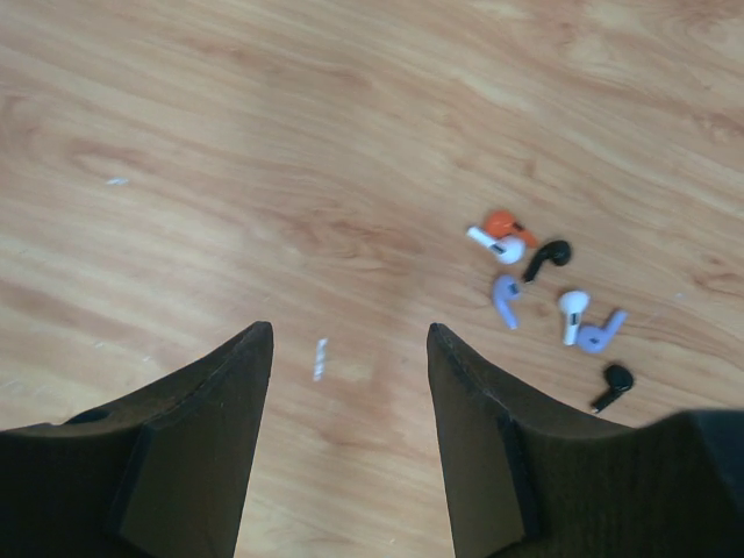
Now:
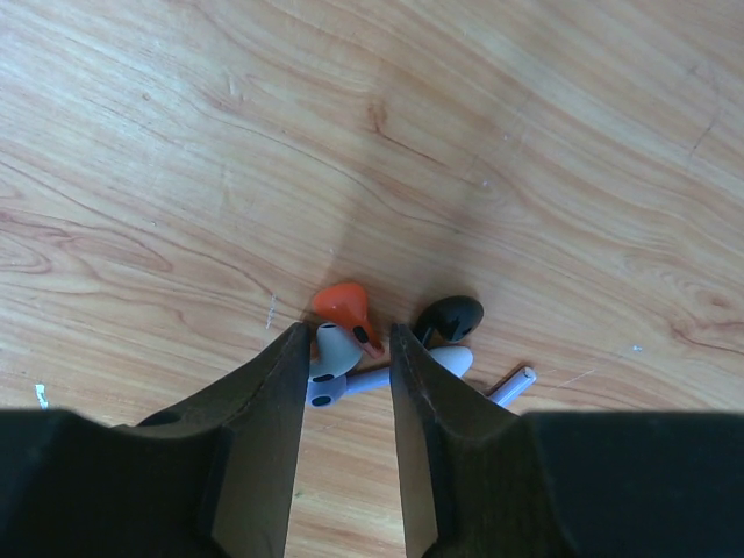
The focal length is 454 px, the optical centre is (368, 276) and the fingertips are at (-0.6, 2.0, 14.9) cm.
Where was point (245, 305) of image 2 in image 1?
[458, 273]
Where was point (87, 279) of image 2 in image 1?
[375, 260]
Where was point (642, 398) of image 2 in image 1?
[692, 333]
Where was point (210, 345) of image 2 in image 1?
[435, 303]
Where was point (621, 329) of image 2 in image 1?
[666, 281]
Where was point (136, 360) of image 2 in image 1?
[388, 317]
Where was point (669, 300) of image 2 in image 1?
[687, 261]
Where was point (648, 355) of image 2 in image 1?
[687, 299]
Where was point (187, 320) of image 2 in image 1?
[426, 285]
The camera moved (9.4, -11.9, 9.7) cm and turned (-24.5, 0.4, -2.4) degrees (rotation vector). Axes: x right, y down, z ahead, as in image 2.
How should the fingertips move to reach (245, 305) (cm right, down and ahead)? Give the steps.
Same point in image 1: (458, 273)
Lens distortion: small
Corrected for the turn = (458, 273) rotated by (24.5, -0.4, 2.4) degrees = (468, 70)
Shift in y = 70 − 305 = -235 px
Pixels from centre = 70 − 276 = -206 px
Depth = (focal length × move down − pixels from centre × move ahead) ÷ shift = (454 × (-11.9) − (-206) × 9.7) ÷ (-235) = (-5402.6 − (-1998.2)) ÷ (-235) = -3404.4 ÷ (-235) = 14.5 cm
Right of the camera = (x − centre x) × depth ÷ focal length = (245 − 368) × 14.5 ÷ 454 = -3.9 cm
Down from the camera = (y − centre y) × depth ÷ focal length = (305 − 276) × 14.5 ÷ 454 = 0.9 cm
Offset = (right, down, depth) − fingertips = (-3.9, 0.9, 14.5) − (-0.6, 2.0, 14.9) = (-3.3, -1.1, -0.4) cm
Would closing now pinch that exact spot? maybe
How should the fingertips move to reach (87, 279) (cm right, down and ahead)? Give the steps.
Same point in image 1: (375, 260)
Lens distortion: small
Corrected for the turn = (375, 260) rotated by (24.5, -0.4, 2.4) degrees = (378, 50)
Shift in x = 378 − 87 = 291 px
Pixels from centre = 378 − 368 = 10 px
Depth = (focal length × move right − pixels from centre × move ahead) ÷ shift = (454 × 9.4 − 10 × 9.7) ÷ 291 = (4267.6 − 97) ÷ 291 = 4170.6 ÷ 291 = 14.3 cm
Right of the camera = (x − centre x) × depth ÷ focal length = (87 − 368) × 14.3 ÷ 454 = -8.9 cm
Down from the camera = (y − centre y) × depth ÷ focal length = (279 − 276) × 14.3 ÷ 454 = 0.1 cm
Offset = (right, down, depth) − fingertips = (-8.9, 0.1, 14.3) − (-0.6, 2.0, 14.9) = (-8.3, -1.9, -0.6) cm
Would closing now pinch that exact spot? no
